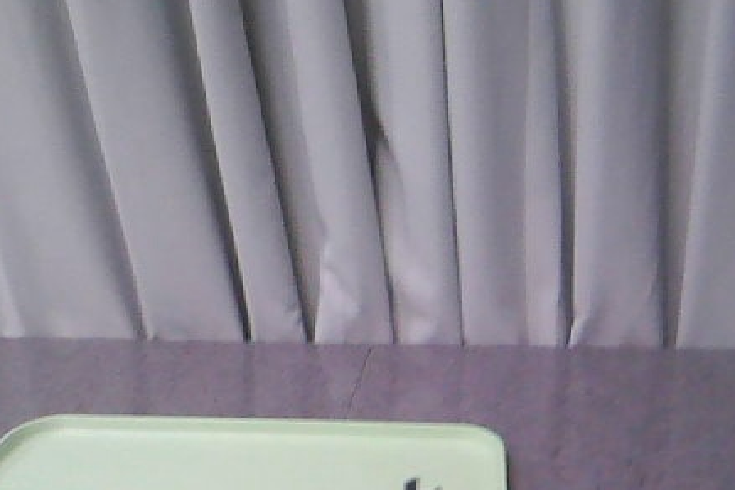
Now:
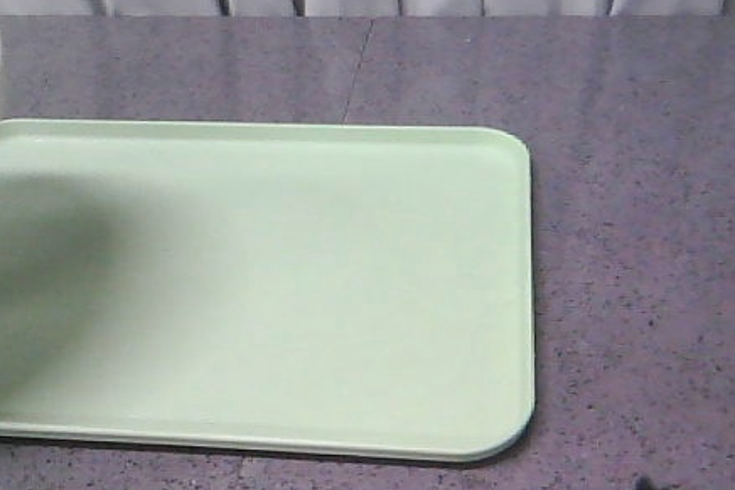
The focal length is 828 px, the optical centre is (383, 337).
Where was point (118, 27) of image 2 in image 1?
[156, 349]
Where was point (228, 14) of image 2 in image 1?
[250, 340]
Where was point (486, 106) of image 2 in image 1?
[468, 410]
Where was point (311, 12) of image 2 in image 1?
[320, 339]
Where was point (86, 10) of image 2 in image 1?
[130, 336]
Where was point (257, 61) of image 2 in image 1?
[272, 375]
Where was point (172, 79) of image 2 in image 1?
[199, 388]
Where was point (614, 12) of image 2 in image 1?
[572, 343]
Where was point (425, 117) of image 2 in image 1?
[415, 418]
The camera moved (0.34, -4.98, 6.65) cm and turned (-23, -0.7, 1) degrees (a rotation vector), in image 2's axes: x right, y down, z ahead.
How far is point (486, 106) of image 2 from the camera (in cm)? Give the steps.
Match in image 1: (468, 410)
Lens distortion: small
Corrected for the turn = (468, 410) rotated by (23, 0.7, -1) degrees = (481, 67)
Parallax in y = 67 - 106 = -39 px
Pixels from centre = 67 - 337 = -270 px
Depth = (focal length * move down - pixels from centre * move ahead) / parallax = (828 * (-4.98) - (-270) * 6.65) / (-39) = (-4123.44 - (-1795.5)) / (-39) = -2327.94 / (-39) = 59.7 cm
